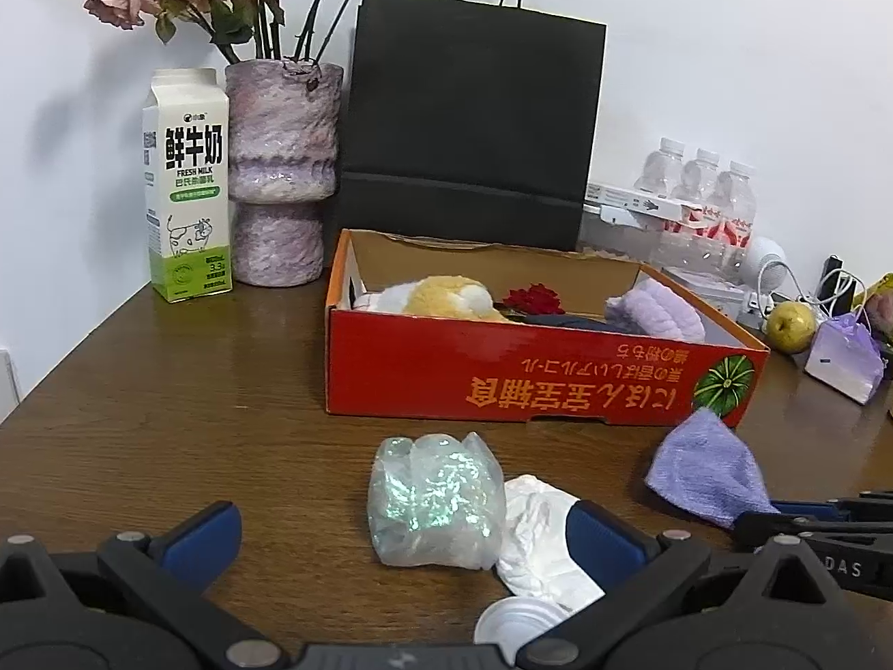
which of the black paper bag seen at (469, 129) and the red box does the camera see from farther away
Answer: the black paper bag
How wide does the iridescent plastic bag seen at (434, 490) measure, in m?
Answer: approximately 0.057 m
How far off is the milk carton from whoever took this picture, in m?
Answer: approximately 0.395 m
